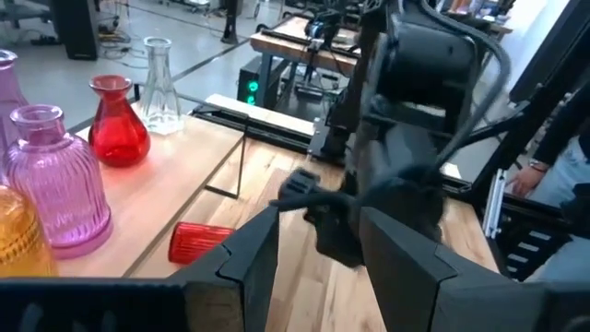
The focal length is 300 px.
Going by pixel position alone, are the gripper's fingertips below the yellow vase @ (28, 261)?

no

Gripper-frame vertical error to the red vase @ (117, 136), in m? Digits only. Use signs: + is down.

+0.030

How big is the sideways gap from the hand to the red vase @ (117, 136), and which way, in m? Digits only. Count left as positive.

+0.227

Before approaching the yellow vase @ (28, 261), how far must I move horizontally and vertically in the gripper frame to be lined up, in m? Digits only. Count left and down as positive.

[+0.182, +0.065]

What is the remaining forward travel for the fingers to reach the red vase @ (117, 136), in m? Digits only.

0.251

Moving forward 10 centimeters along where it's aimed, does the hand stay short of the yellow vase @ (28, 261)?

no

